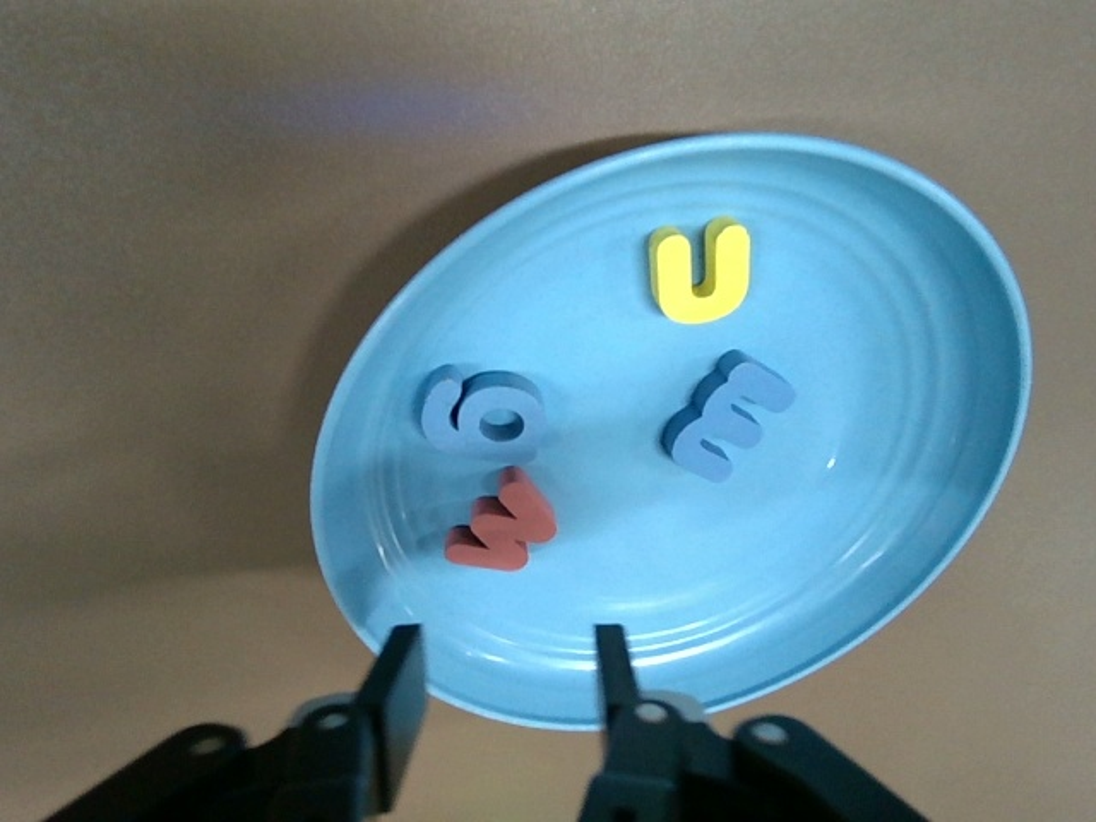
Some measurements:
Given the yellow letter at (696, 307) and the red letter at (506, 530), return the one closer to the camera.
=> The yellow letter.
Planning a pinch grasp on the mid-blue plate at (857, 550): how wide is it? Roughly is fine.
=> 19 cm.
How far back from the lens is the mid-blue plate at (857, 550)? Roughly is fine.
=> 22 cm.
